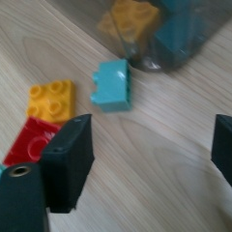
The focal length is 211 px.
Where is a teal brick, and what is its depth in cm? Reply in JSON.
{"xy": [112, 86], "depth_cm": 13.3}
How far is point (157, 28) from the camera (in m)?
0.136
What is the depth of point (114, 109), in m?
0.138
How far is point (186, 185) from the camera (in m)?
0.116
